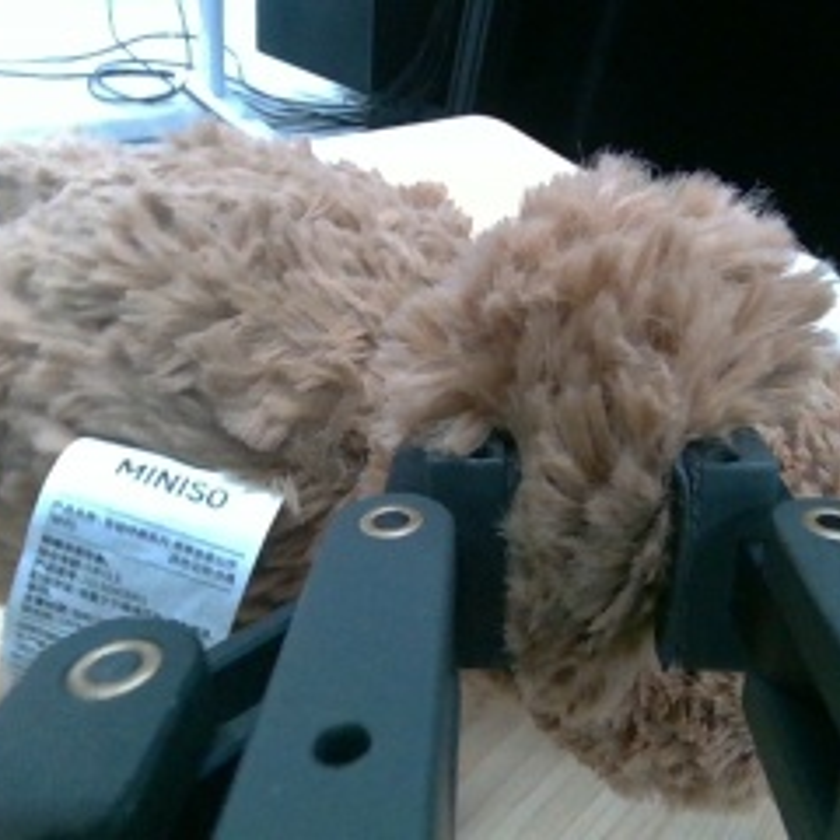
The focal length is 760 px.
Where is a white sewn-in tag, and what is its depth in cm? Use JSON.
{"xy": [148, 530], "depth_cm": 11.3}
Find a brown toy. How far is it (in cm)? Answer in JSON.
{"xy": [236, 306], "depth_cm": 12.4}
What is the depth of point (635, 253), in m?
0.092
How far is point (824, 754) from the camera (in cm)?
6.8
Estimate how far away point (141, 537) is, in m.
0.113
